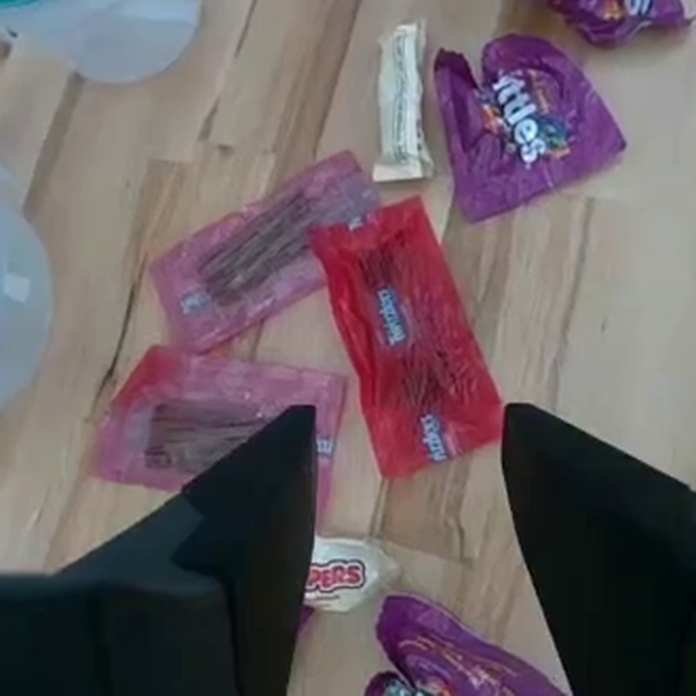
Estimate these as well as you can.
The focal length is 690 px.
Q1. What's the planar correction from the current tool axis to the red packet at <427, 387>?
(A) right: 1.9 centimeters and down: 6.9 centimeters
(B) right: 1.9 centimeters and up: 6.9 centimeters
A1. (A) right: 1.9 centimeters and down: 6.9 centimeters

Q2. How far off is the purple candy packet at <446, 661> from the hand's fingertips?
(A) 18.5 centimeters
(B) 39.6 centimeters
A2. (A) 18.5 centimeters

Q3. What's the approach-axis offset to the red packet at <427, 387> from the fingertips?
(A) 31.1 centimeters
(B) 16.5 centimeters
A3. (B) 16.5 centimeters

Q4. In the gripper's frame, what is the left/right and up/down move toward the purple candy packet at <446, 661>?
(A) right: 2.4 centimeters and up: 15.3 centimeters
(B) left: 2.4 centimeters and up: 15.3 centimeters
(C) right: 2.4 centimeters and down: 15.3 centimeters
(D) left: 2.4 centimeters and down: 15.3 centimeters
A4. (C) right: 2.4 centimeters and down: 15.3 centimeters

